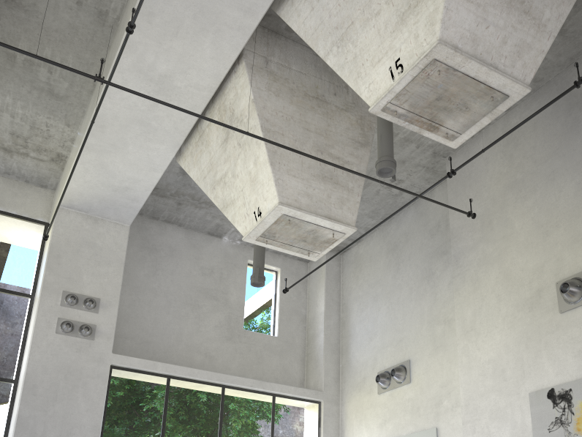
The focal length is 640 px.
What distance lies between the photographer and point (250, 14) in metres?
8.44

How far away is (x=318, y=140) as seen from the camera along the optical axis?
361 inches

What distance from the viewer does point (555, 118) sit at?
32.4 feet

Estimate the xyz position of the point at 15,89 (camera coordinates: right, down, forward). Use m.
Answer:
(-4.44, -2.03, 10.93)

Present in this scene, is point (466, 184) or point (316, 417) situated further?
point (316, 417)

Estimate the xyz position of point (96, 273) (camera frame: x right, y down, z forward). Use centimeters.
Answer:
(-369, 104, 1226)

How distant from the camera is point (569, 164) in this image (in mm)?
9331

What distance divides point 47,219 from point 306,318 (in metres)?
6.06

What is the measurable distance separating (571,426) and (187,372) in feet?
23.4

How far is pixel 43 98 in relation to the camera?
11.1 meters

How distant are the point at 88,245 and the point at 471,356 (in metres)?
7.38

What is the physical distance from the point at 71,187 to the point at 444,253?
6919mm

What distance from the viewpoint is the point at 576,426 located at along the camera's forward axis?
7746 millimetres

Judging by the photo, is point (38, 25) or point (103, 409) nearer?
point (38, 25)

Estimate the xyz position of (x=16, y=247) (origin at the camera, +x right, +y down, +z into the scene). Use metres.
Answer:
(-25.43, 2.75, 60.30)

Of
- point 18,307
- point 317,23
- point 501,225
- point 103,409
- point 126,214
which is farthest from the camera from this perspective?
point 18,307

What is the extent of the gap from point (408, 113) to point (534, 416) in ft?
14.8

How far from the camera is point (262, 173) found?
28.6 feet

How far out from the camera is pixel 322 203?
8.72m

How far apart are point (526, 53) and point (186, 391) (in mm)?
28138

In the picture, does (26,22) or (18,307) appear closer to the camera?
(26,22)

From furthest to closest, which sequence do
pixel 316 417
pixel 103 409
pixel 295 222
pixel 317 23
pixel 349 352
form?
pixel 316 417
pixel 349 352
pixel 103 409
pixel 295 222
pixel 317 23

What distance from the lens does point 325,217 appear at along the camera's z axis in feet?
28.2
